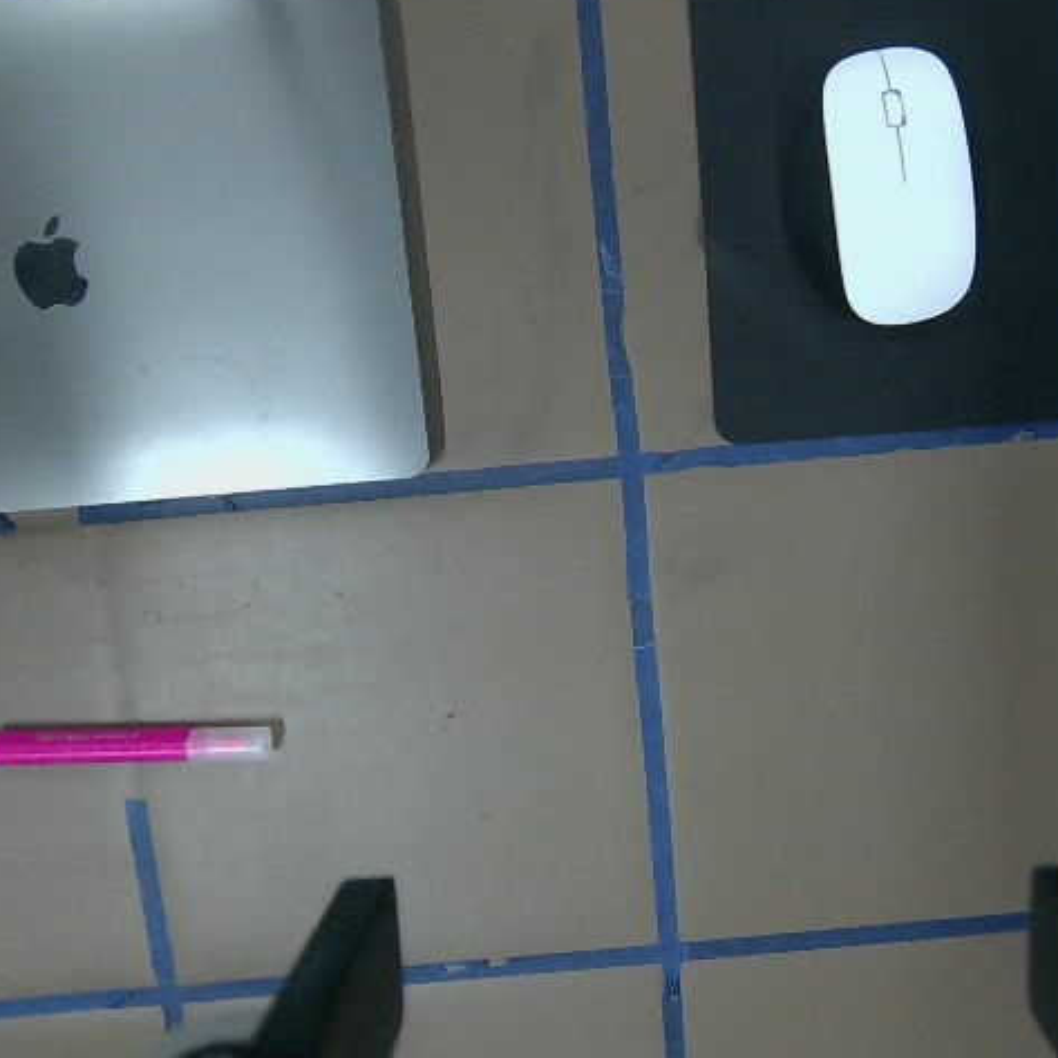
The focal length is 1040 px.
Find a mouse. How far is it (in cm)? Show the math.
Position in the image: (898, 146)
Edges: (886, 47), (917, 321)
Apparent size = √((917 − 886)² + (321 − 47)²) = 276 px
Real size ≈ 11.3 cm
Distance from the camera = focal length × real size / apparent size = 1040 × 11.3 / 276 = 42.6 cm
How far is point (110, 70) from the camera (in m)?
0.433
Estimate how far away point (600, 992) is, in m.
0.513
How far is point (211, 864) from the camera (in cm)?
50.0
